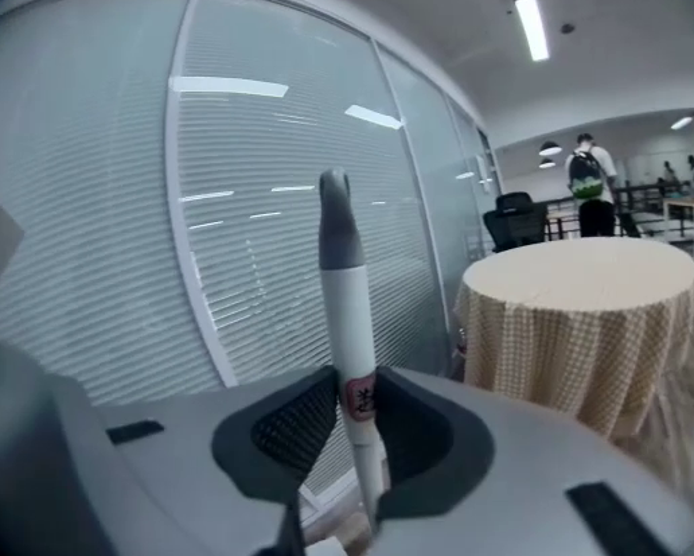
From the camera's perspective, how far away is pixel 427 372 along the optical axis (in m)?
1.088

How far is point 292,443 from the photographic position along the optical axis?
7.2cm

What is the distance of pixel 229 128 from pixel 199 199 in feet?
0.784

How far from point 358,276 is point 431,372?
1277 mm

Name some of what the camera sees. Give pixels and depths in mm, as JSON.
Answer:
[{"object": "red label", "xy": [359, 396], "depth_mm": 103}, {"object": "broom handle", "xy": [347, 300], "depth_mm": 94}]

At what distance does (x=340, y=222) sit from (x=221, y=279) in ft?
1.689

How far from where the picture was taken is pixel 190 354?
435 mm

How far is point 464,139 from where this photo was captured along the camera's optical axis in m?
1.686

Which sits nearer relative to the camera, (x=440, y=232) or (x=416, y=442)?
(x=416, y=442)

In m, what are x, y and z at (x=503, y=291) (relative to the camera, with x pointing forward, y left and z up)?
(0.559, -0.509, -0.051)

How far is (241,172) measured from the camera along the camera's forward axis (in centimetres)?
50.4

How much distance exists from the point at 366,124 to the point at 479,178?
182.6cm

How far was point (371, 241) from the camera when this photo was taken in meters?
0.816

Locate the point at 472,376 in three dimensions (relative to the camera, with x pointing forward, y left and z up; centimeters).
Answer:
(71.4, -51.1, -41.4)

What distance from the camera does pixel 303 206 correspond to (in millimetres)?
630

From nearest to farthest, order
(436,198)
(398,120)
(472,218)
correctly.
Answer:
(398,120)
(436,198)
(472,218)

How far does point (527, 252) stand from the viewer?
0.854m

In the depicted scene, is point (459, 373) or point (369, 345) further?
point (459, 373)
